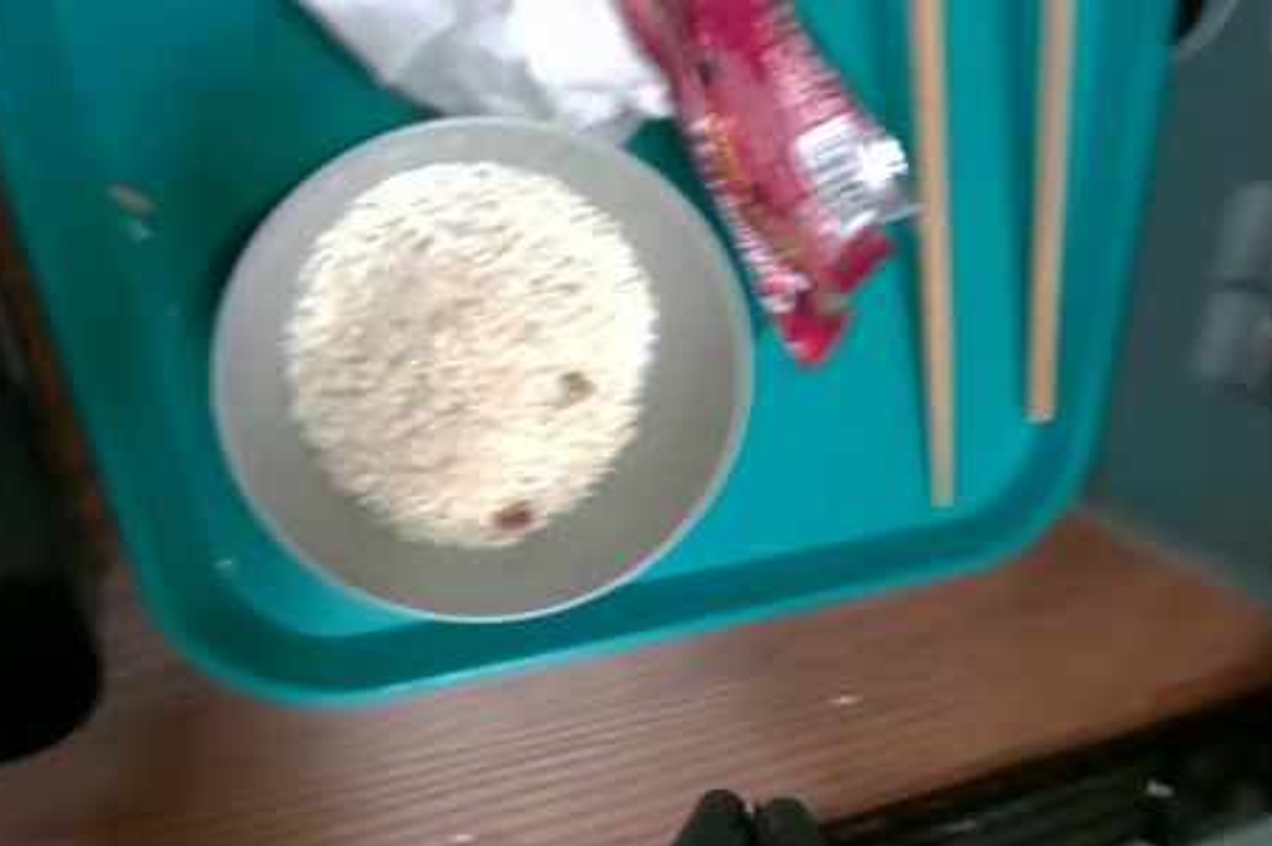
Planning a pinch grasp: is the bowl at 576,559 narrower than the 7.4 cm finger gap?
No.
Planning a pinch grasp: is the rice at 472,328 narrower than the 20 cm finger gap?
Yes.
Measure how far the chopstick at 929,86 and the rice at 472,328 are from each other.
It comes to 13.8 cm.
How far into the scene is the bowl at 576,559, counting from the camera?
It's 24.6 cm away.
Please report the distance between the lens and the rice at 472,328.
Looks like 23.4 cm.
